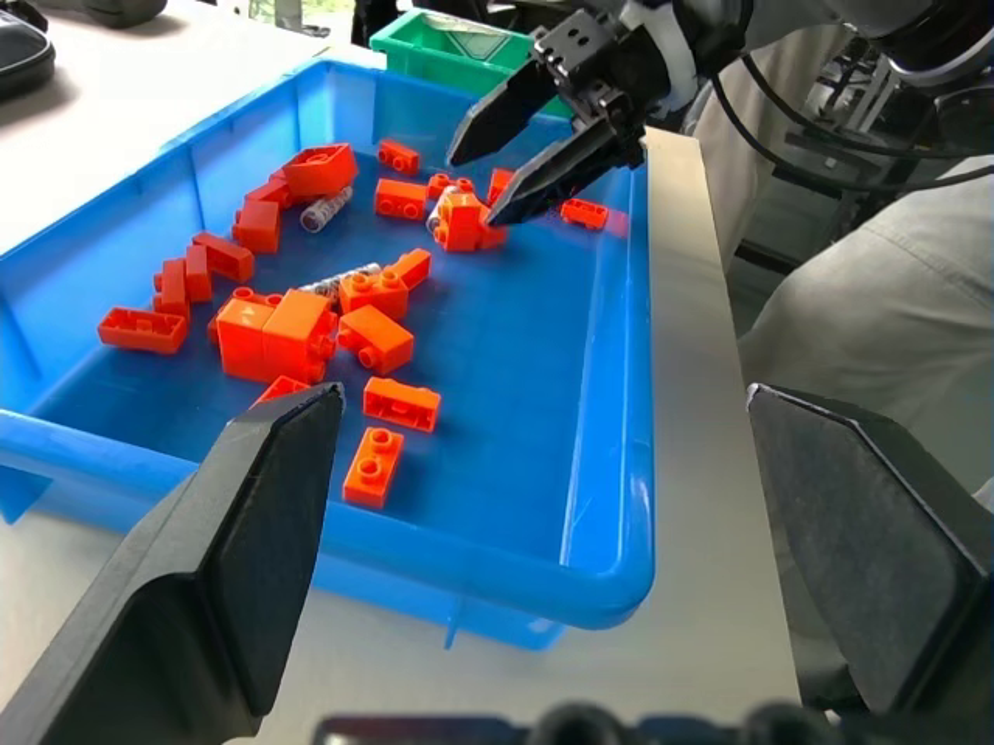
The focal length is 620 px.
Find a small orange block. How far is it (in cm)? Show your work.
Location: (375, 464)
Endpoints: (353, 462), (393, 474)
Span in pixels = sqrt((393 - 353)^2 + (474 - 462)^2) = 42 px
True span ≈ 1.5 cm
Depth = focal length * true span / span in pixels = 620 * 1.5 / 42 = 22.1 cm
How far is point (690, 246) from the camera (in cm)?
45.4
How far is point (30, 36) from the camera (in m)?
0.457
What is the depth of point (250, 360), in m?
0.252
